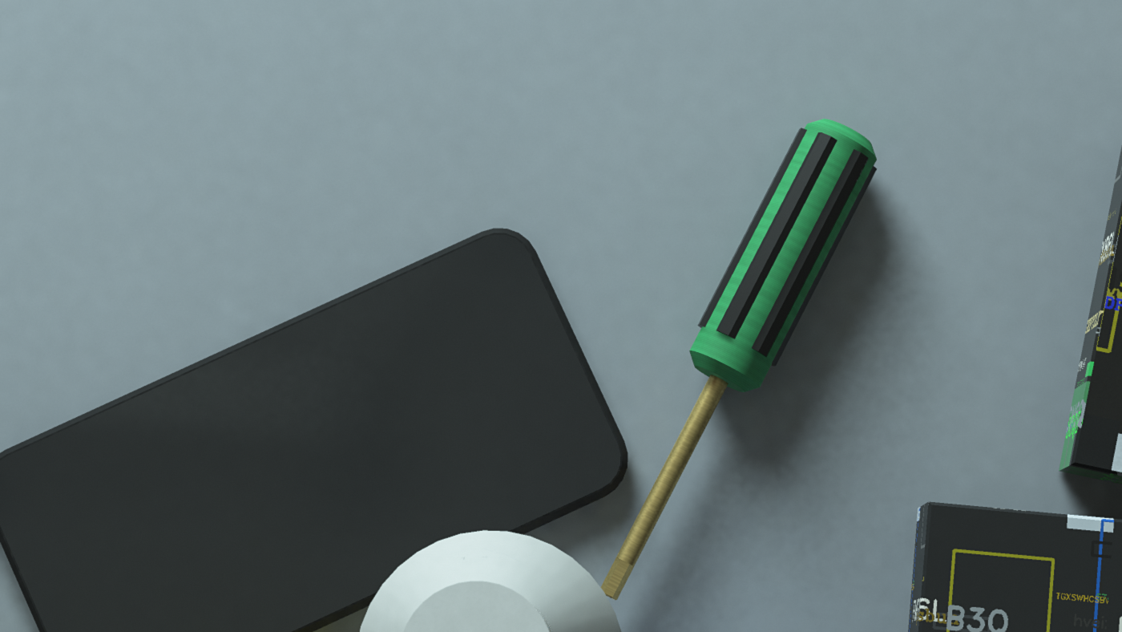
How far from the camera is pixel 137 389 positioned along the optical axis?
846mm

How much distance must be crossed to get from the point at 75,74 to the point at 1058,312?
27.2 cm

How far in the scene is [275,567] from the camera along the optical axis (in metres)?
0.838

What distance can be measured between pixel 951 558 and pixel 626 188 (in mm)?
133

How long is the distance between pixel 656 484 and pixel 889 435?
0.065m

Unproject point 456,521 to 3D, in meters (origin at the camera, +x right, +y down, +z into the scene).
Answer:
(-0.027, 0.054, 0.839)

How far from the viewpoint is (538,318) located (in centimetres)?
84.6

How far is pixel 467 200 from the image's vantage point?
858 millimetres

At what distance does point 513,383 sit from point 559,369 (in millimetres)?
13

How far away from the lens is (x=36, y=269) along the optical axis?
2.811ft

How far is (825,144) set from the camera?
83.7 centimetres

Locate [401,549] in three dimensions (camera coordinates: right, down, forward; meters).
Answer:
(-0.042, 0.061, 0.838)

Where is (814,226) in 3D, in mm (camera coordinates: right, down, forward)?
(66, -23, 835)

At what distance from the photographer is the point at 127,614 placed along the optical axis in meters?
0.837

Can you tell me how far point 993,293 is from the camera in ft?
2.802

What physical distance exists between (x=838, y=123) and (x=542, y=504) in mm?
127

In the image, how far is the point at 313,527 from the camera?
2.754ft

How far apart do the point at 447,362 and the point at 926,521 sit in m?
0.133
